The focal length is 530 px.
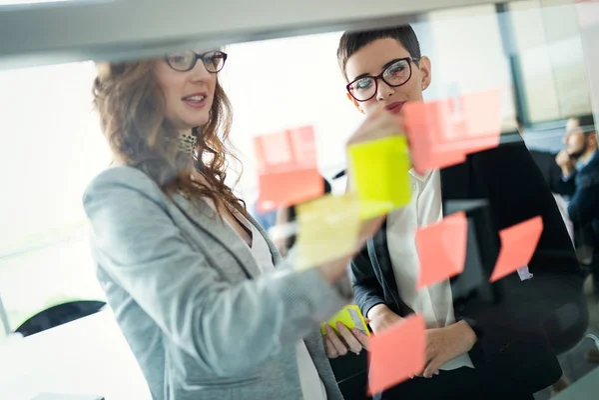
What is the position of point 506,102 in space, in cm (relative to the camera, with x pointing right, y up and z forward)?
(42, 20, 105)

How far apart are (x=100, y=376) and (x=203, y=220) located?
234 mm

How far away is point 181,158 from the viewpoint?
2.24ft

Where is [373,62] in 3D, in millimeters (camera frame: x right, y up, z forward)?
(123, 228, 873)

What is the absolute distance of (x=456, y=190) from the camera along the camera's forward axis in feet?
3.13

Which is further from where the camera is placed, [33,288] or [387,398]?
[387,398]

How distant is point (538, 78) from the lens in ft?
3.66

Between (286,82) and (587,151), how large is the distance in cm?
81

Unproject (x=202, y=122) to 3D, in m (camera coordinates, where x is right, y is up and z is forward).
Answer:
(-0.13, 0.10, 0.71)

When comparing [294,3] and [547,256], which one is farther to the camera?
[547,256]

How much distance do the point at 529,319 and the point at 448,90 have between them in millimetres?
506

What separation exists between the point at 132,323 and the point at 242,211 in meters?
0.20

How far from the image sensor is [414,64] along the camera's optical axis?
92cm

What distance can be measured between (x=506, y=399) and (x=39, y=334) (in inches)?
34.1

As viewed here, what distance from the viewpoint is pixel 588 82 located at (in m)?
1.21

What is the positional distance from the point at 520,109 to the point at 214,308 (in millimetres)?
770

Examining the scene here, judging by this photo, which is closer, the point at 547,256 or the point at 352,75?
the point at 352,75

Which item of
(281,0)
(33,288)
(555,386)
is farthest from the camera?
(555,386)

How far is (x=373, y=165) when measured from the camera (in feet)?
2.50

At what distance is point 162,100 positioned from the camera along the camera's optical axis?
662mm

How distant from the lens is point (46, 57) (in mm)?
589

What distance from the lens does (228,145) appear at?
2.37 ft

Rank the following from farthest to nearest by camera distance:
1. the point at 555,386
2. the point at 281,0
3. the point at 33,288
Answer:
the point at 555,386 → the point at 281,0 → the point at 33,288
